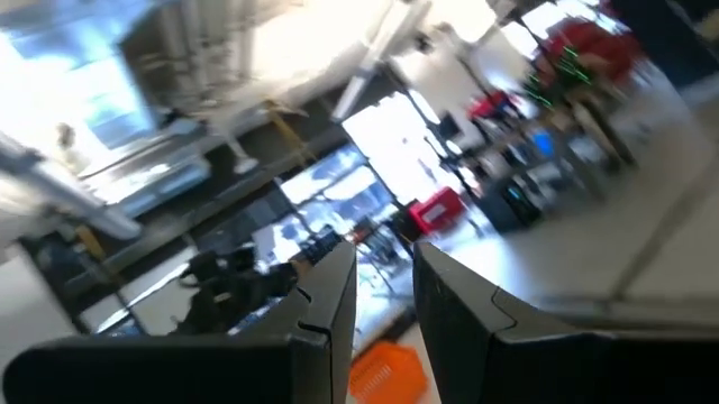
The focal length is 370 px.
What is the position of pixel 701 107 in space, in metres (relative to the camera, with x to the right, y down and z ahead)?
(3.401, -0.916, 3.574)

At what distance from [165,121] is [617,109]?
4582mm

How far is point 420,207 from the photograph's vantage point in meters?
4.243

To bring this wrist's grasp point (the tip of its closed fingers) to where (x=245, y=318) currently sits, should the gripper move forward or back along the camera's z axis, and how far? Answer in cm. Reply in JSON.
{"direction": "forward", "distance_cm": 47.8}

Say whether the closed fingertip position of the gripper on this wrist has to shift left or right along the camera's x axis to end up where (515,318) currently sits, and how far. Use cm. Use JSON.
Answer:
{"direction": "right", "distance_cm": 1.7}

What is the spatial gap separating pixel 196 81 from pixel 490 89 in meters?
3.096

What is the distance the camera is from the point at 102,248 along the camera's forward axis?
3.993 m

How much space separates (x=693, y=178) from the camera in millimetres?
2486

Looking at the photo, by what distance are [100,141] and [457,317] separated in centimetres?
396.4

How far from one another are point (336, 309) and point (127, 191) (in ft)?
15.012

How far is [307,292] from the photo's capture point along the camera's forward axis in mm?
73

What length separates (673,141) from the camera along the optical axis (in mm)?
3226

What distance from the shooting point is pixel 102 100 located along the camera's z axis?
290.5 cm

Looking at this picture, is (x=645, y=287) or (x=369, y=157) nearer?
(x=645, y=287)

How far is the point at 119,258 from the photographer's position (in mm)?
4034

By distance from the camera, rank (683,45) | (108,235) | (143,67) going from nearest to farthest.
(143,67) < (683,45) < (108,235)

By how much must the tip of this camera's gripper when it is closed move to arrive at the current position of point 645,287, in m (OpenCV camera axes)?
(1.442, 0.422, 1.712)

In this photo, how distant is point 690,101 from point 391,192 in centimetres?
307.4

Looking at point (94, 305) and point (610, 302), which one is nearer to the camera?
point (610, 302)

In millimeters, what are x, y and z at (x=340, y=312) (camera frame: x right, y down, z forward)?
(-3, 21, 68)

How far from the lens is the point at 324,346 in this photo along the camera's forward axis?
0.170ft

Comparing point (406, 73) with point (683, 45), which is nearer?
point (683, 45)

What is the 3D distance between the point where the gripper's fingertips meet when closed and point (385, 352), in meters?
0.616

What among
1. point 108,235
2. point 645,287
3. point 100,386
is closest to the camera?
point 100,386

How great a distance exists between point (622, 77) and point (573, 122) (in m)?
0.810

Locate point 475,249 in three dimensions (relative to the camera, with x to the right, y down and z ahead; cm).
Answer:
(122.4, 50.7, 375.3)

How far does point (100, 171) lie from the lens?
3.500 m
